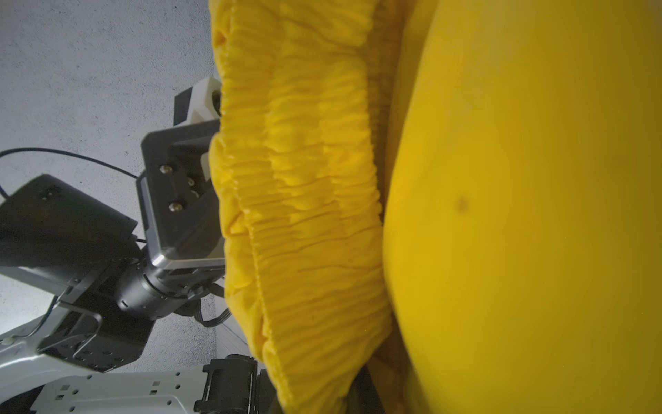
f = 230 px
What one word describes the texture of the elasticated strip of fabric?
Gathered
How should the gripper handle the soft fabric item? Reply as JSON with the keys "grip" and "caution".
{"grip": "pinch a fold of the fabric gently", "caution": "avoid snagging or overstretching the elastic"}
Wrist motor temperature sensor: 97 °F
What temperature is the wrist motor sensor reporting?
97 °F
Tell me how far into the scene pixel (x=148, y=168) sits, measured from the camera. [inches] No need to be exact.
Depth: 5 inches.
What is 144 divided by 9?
It is 16.
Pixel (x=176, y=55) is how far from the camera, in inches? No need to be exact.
I'd estimate 24 inches.
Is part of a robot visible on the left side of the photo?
Yes, dark and silver robot parts can be seen on the left.
